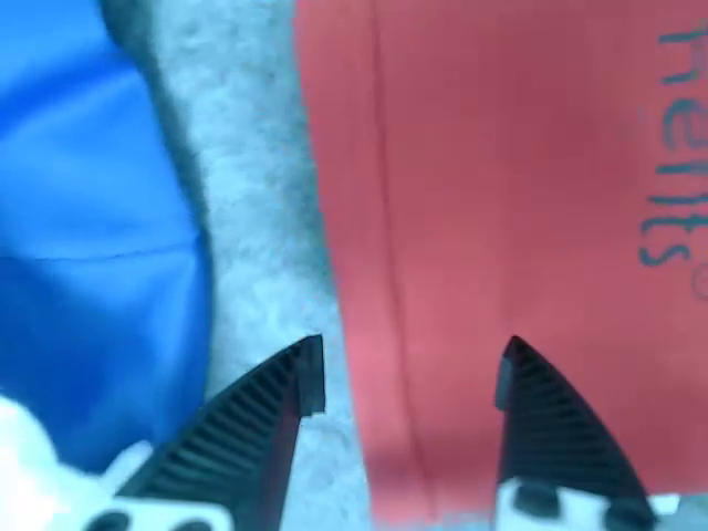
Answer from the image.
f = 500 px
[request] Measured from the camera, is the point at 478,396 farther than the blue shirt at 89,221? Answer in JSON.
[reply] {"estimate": true}
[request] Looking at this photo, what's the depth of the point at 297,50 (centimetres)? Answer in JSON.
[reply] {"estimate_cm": 12.1}
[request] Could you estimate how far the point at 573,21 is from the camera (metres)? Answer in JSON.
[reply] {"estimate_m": 0.119}
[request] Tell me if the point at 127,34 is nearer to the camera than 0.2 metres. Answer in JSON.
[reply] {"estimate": true}
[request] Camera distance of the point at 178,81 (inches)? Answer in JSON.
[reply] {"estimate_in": 4.8}
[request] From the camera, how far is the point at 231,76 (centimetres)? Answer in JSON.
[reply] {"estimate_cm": 12.3}
